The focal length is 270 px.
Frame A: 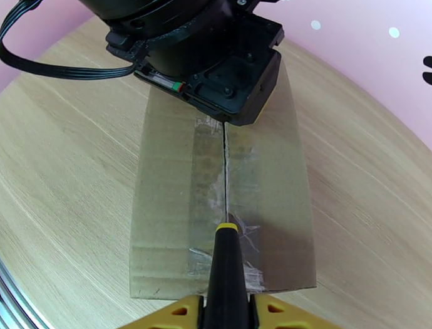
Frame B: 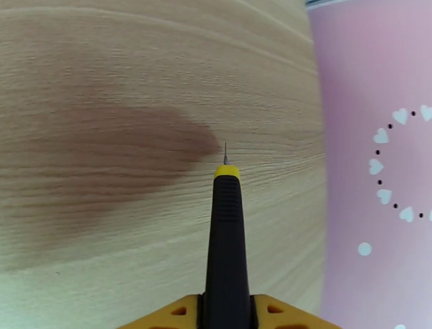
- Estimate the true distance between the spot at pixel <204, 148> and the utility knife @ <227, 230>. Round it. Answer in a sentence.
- It's about 9 centimeters.
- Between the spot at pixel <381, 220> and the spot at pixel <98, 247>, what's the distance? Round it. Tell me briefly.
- 38 centimeters or so.
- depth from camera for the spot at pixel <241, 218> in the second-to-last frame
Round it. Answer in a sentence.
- Its depth is about 18 centimeters.
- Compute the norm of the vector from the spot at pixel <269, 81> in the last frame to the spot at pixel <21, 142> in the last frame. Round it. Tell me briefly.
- About 20 centimeters.
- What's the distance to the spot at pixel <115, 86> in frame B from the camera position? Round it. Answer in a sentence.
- It's 13 centimeters away.
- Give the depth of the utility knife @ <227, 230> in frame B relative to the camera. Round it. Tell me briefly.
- Roughly 9 centimeters from the viewpoint.
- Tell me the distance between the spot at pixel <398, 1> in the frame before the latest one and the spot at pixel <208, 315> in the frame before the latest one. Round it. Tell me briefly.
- approx 54 centimeters
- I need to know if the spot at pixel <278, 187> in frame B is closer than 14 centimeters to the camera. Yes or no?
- No
